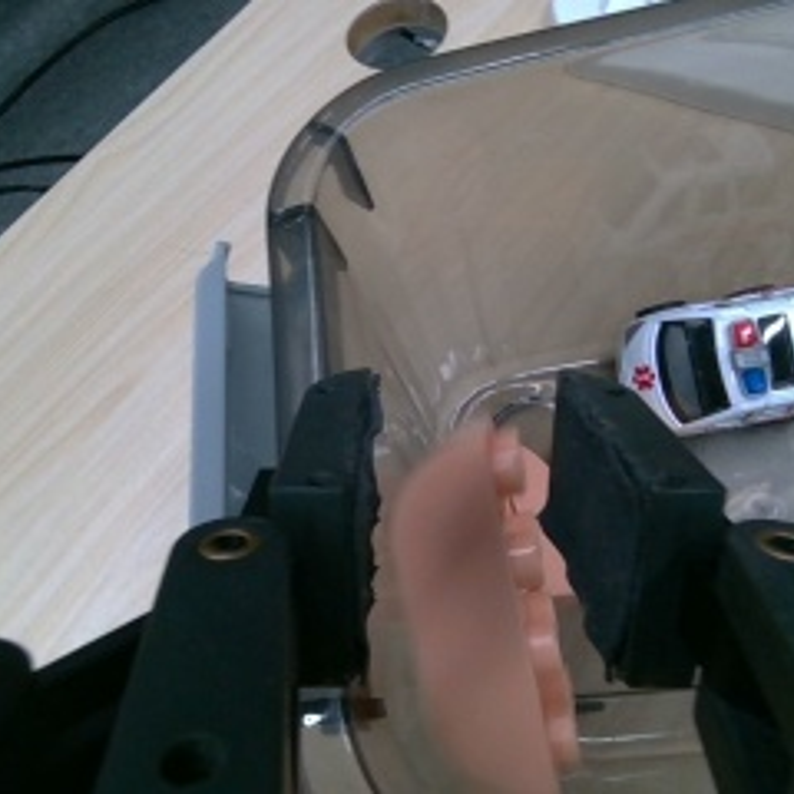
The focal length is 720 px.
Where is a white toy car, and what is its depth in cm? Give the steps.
Position in the image: (732, 362)
Edges: (725, 304), (745, 424)
Size in pixels = √((745 - 725)² + (424 - 304)²) = 122 px
True size ≈ 3.7 cm
Distance from the camera = focal length · true size / size in pixels = 720 · 3.7 / 122 = 21.8 cm
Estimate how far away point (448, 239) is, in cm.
19.7
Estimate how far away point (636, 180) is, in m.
0.199
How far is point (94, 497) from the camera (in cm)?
27.4
